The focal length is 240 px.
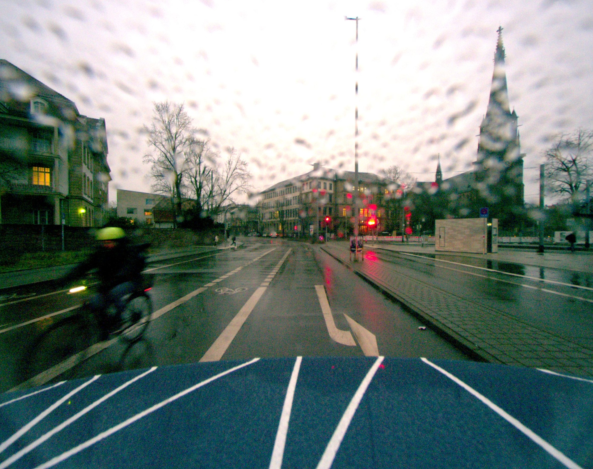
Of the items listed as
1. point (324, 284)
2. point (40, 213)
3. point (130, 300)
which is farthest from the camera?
point (40, 213)

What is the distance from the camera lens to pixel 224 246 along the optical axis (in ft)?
110

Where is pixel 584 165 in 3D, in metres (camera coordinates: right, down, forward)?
(51.86, -12.39, 42.71)

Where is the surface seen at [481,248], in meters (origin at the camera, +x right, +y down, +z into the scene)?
(14.19, 1.05, 18.29)

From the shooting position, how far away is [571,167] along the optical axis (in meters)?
42.5

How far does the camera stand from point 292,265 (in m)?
13.0

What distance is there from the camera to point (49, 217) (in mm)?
30664

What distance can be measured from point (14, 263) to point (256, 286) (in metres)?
12.6

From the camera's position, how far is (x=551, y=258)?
1611 cm

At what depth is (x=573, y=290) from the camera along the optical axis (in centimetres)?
724

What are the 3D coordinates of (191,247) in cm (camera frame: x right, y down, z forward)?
(-1283, 158, 2992)

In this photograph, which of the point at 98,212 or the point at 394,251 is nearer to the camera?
the point at 394,251

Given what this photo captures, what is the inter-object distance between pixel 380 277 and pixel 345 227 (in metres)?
64.4

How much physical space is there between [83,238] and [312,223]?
53.2m

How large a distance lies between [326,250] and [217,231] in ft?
76.0

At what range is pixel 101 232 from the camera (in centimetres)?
2372

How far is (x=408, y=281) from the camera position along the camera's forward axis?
7541 millimetres

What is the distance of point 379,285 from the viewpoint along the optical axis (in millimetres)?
7015

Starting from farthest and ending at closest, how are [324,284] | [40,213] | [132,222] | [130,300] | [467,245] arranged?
[40,213] > [132,222] > [467,245] > [324,284] > [130,300]

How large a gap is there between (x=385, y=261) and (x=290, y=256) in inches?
285

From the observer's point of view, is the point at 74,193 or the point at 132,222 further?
the point at 74,193

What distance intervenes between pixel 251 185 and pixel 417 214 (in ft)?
162

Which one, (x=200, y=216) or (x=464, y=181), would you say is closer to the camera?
(x=464, y=181)
